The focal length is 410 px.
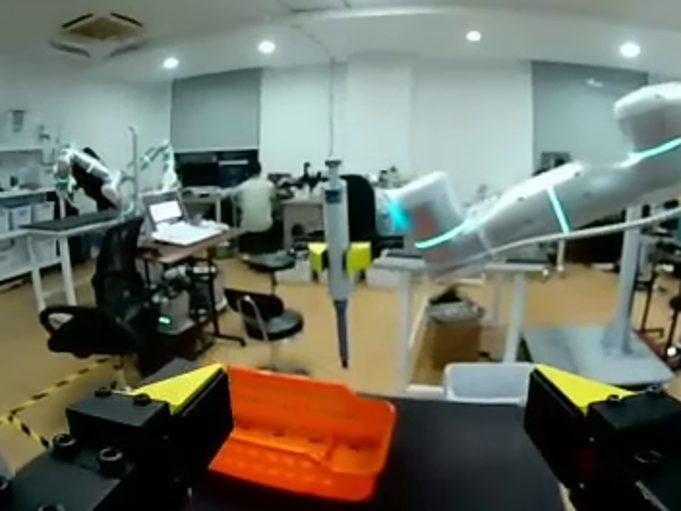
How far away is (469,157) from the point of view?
4.869 metres

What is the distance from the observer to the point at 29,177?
371.6 cm

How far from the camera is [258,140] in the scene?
5516 mm

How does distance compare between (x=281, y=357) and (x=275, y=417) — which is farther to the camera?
(x=281, y=357)

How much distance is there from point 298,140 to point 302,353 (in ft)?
11.903

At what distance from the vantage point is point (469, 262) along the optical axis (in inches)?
24.74

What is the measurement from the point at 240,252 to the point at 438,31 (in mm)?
3401

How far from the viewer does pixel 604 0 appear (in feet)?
8.143

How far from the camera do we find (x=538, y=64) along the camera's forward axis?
4458mm

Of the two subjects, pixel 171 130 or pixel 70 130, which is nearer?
pixel 70 130

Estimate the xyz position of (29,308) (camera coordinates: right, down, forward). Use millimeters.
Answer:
(-2777, 536, 2877)

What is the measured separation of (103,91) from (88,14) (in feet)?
6.832

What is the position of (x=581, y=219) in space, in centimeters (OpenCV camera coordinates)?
(36.2, -4.9, 54.3)

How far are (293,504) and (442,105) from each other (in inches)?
200.05

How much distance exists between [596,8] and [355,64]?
3047 mm

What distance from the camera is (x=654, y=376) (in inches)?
64.71

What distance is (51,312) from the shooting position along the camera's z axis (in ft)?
4.399

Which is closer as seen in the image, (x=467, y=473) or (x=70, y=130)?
(x=467, y=473)

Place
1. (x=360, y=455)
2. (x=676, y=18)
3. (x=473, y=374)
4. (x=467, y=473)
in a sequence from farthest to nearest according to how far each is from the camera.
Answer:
(x=676, y=18) > (x=473, y=374) > (x=360, y=455) > (x=467, y=473)

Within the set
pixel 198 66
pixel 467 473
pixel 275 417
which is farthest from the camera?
pixel 198 66

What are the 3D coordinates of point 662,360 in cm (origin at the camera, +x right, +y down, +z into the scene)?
(191.6, 69.6, 186.8)

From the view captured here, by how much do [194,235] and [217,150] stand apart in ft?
12.683

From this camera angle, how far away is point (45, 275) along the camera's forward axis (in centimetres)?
383.0
